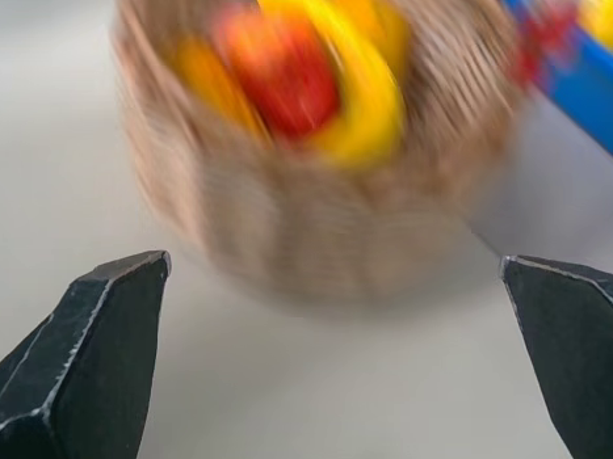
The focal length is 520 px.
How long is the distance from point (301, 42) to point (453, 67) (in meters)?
0.103

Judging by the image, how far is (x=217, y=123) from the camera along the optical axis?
0.604ft

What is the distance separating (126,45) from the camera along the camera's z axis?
199mm

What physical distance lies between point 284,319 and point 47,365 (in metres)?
0.193

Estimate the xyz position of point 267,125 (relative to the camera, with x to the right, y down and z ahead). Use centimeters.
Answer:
(-2.0, -5.3, 26.3)

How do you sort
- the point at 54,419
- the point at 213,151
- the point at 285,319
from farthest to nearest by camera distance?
1. the point at 285,319
2. the point at 213,151
3. the point at 54,419

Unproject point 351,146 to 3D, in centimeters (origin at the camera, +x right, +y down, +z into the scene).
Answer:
(2.1, -3.9, 24.4)

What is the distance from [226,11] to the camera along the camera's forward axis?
0.289 meters

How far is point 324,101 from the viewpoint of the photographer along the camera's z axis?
0.257 m

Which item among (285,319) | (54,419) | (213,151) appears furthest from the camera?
(285,319)

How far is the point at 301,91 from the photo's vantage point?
254 mm

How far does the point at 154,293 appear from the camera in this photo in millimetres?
91

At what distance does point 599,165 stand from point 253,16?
283mm

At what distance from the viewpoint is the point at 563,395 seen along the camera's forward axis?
0.280 feet

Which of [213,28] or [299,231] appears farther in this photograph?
[213,28]

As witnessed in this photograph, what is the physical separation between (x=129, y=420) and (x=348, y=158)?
18.2 centimetres

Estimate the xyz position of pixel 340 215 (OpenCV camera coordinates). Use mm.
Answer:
(13, -5, 199)

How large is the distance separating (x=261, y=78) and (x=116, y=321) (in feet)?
0.659

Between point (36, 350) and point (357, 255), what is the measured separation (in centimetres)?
17.3

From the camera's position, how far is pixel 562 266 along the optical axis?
8.7 centimetres

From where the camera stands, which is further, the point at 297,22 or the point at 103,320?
the point at 297,22

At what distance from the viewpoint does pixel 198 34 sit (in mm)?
276
